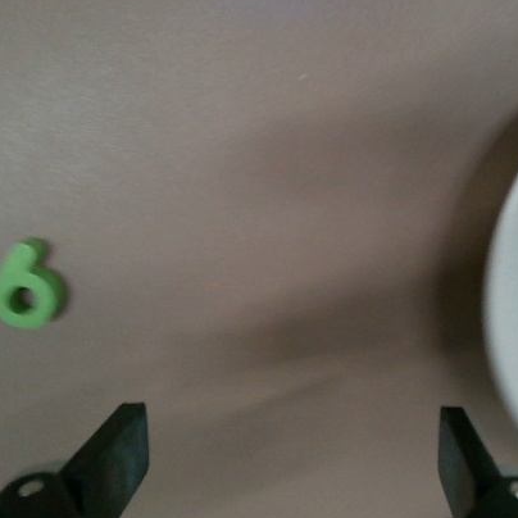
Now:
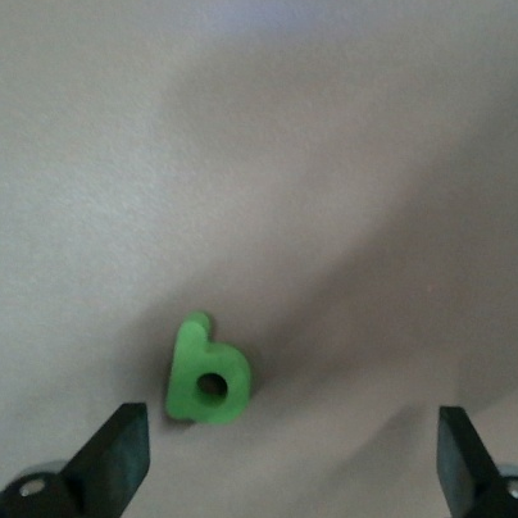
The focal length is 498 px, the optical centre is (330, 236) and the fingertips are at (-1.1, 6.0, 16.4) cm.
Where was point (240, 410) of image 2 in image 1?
[39, 323]
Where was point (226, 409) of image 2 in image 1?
[28, 319]
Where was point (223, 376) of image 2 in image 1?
[37, 294]
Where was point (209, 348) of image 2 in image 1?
[34, 269]
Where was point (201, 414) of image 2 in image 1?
[6, 315]
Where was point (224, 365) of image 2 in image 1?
[41, 286]
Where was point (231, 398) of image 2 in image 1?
[36, 312]
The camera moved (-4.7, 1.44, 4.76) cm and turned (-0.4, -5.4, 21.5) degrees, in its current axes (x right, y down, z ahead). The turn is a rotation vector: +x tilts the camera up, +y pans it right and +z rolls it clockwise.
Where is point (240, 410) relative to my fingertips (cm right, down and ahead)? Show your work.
In image 1: (39, 323)
Lens distortion: small
With the camera's turn undone = (39, 323) rotated by (0.4, 5.4, -21.5) degrees = (146, 403)
Shift in x = 146 − 240 = -94 px
Pixels from centre = 146 − 330 = -184 px
Depth = (focal length × move right − pixels from centre × move ahead) / shift = (498 × (-4.7) − (-184) × 4.76) / (-94) = (-2340.6 − (-875.84)) / (-94) = -1464.76 / (-94) = 15.6 cm
Right of the camera = (x − centre x) × depth / focal length = (240 − 330) × 15.6 / 498 = -2.8 cm
Down from the camera = (y − centre y) × depth / focal length = (410 − 236) × 15.6 / 498 = 5.5 cm
From the fingertips = (right, down, depth) − fingertips = (-2.8, 5.5, 15.6) − (-1.1, 6.0, 16.4) = (-1.7, -0.5, -0.8) cm
Is that point where the fingertips would close? yes
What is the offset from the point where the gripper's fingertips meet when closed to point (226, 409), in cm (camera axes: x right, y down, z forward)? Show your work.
In image 1: (28, 319)
Lens distortion: small
With the camera's turn undone = (28, 319) rotated by (0.4, 5.4, -21.5) degrees = (136, 403)
Shift in x = 136 − 226 = -90 px
Pixels from centre = 136 − 330 = -194 px
Depth = (focal length × move right − pixels from centre × move ahead) / shift = (498 × (-4.7) − (-194) × 4.76) / (-90) = (-2340.6 − (-923.44)) / (-90) = -1417.16 / (-90) = 15.7 cm
Right of the camera = (x − centre x) × depth / focal length = (226 − 330) × 15.7 / 498 = -3.3 cm
Down from the camera = (y − centre y) × depth / focal length = (409 − 236) × 15.7 / 498 = 5.5 cm
From the fingertips = (right, down, depth) − fingertips = (-3.3, 5.5, 15.7) − (-1.1, 6.0, 16.4) = (-2.2, -0.5, -0.7) cm
Is that point where the fingertips would close? maybe
